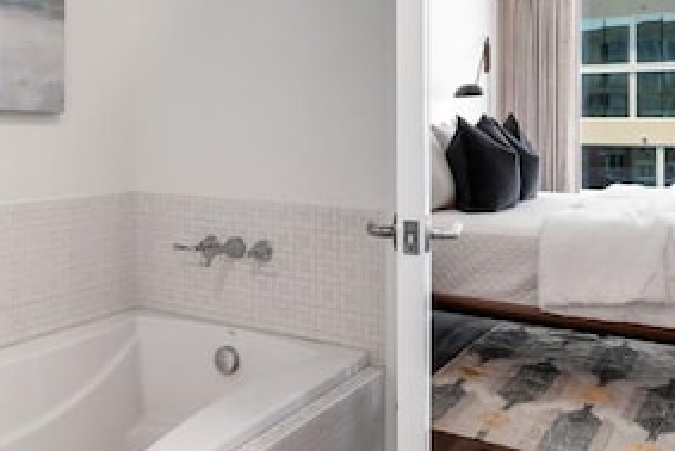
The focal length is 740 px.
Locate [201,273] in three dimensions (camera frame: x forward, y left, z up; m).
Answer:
(2.37, 0.44, -0.15)

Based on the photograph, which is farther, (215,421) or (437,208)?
(437,208)

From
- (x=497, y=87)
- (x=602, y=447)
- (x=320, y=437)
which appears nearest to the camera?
(x=320, y=437)

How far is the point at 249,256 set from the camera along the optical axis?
7.49ft

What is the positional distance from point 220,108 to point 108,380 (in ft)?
2.94

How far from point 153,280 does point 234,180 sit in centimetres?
45

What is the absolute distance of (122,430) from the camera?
7.36 feet

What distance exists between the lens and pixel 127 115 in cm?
239

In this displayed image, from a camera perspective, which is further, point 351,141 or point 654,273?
point 654,273

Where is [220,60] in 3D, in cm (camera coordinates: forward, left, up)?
(228, 37, 52)

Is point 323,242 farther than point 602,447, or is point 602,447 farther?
point 602,447

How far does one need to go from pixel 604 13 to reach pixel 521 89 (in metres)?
0.90

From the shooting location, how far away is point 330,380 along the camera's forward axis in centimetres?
194

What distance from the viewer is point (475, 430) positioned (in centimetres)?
279

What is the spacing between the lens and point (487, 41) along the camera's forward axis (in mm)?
5824

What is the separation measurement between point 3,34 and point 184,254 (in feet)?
2.95

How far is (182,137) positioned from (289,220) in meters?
0.47

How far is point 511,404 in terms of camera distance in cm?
303

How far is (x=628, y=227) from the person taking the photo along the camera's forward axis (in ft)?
10.6

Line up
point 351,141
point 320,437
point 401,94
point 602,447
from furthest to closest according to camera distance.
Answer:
point 602,447 > point 351,141 > point 320,437 > point 401,94

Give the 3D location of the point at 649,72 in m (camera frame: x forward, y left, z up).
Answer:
(6.07, -2.38, 1.22)

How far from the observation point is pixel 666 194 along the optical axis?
431cm

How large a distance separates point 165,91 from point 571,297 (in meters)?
1.87
